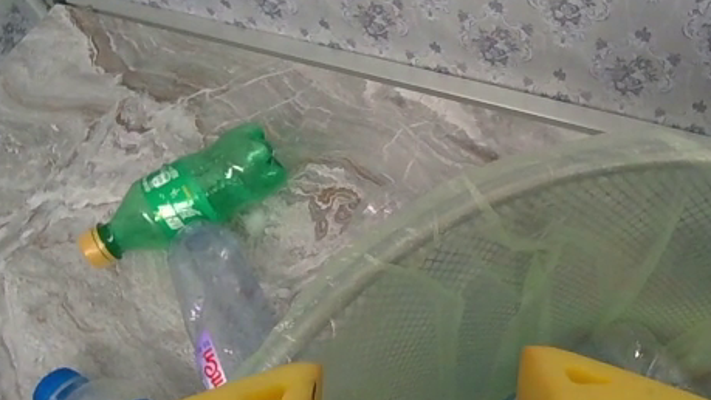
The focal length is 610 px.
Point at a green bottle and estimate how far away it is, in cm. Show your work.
Location: (212, 183)
Edges: (83, 254), (272, 151)
Apparent size = sqrt((272 - 83)^2 + (254 - 151)^2) = 215 px
True size ≈ 15.8 cm
Distance = focal length * true size / apparent size = 610 * 15.8 / 215 = 44.8 cm
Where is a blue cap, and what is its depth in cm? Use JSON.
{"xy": [58, 385], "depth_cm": 39.6}
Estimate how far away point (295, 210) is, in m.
0.497
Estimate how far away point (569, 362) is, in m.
0.085
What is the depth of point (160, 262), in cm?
48.4
